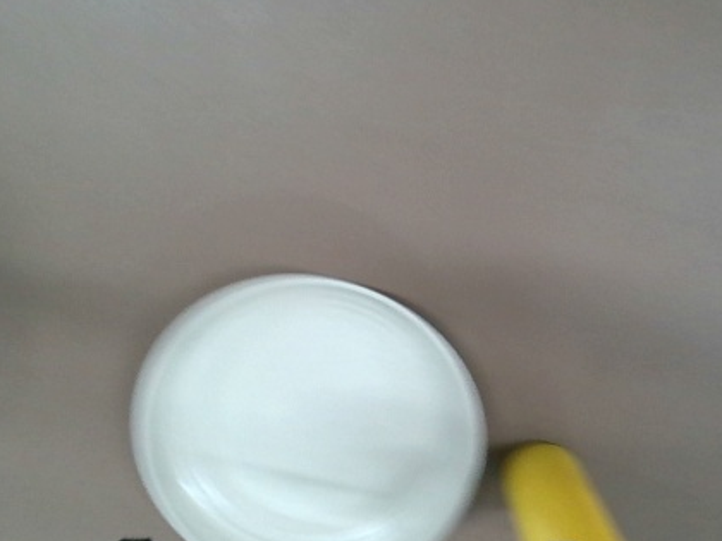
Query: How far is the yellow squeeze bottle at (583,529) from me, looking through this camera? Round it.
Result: 32 centimetres
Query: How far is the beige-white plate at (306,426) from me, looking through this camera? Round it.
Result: 40 centimetres
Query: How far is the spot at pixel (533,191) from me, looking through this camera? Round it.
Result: 37 centimetres
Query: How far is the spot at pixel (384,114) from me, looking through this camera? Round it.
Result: 37 centimetres
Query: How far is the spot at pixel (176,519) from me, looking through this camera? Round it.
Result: 40 centimetres
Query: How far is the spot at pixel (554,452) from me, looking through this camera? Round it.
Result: 39 centimetres
